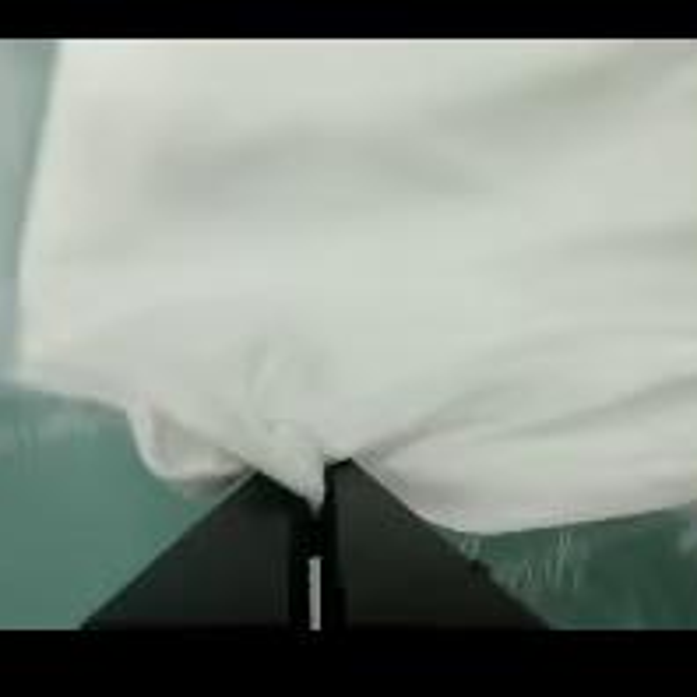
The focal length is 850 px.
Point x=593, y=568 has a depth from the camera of 48.8 centimetres.
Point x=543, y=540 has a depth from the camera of 47.9 centimetres.
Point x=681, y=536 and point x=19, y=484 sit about 37.6 centimetres from each other.
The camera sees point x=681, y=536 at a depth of 51.2 centimetres.
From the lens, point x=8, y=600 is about 37.7 centimetres away.
